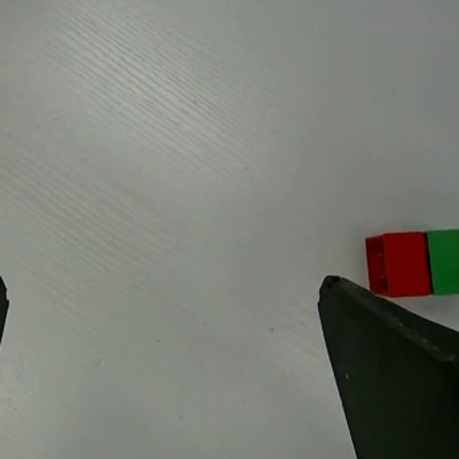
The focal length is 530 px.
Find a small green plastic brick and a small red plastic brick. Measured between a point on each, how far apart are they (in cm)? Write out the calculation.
Small green plastic brick: pixel (454, 276), depth ≈ 24.9 cm
Small red plastic brick: pixel (398, 264), depth ≈ 25.2 cm
Offset in the image plane ≈ 2.6 cm
Depth offset = 25.2 − 24.9 = 0.3 cm
Distance = √(offset in the image plane² + depth offset²) = √(2.6² + 0.3²) = 2.6 cm
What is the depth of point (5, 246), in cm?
30.7
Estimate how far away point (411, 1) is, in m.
0.297
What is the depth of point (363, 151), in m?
0.290
